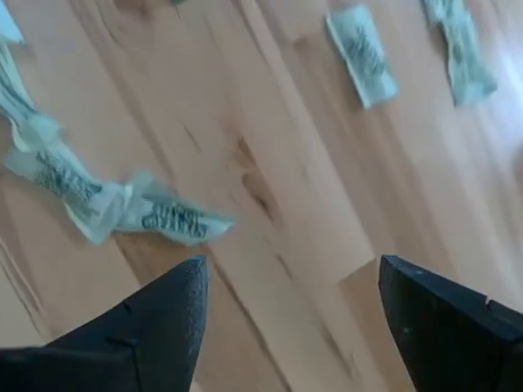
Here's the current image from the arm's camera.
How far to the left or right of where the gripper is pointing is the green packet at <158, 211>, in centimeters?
Left 6.6cm
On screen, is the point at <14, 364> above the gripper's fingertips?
No
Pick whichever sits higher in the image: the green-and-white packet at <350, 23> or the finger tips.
The green-and-white packet at <350, 23>
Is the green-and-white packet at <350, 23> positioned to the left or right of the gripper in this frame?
Right
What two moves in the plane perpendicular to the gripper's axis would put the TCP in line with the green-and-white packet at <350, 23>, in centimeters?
Right 4.4cm / up 8.2cm
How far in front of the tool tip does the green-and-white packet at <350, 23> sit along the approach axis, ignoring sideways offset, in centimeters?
Roughly 16.2cm
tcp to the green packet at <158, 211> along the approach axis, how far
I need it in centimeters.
Roughly 8.4cm
